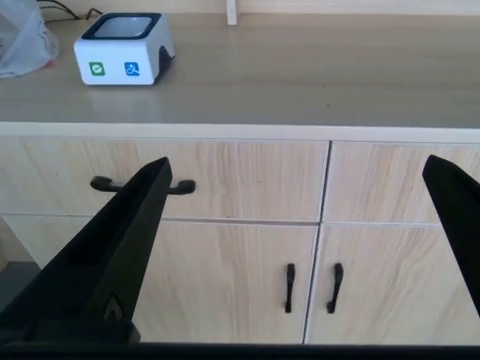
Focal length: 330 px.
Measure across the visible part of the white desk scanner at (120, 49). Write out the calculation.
Actual span ≈ 13.1 cm
Endpoints: (74, 49), (173, 49)
Span in the image = 173 − 74 = 99 px
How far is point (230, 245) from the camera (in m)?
0.489
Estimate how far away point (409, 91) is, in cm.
42.3
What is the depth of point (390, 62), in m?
0.499
